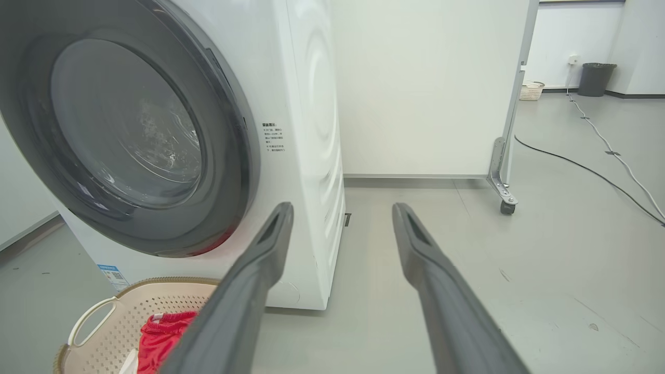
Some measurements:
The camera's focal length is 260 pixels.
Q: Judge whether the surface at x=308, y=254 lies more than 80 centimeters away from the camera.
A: no
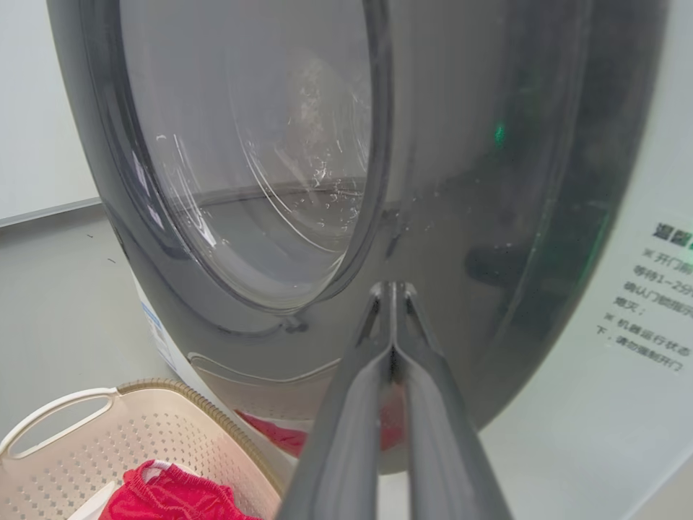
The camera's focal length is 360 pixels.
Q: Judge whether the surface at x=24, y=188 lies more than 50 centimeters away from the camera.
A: yes
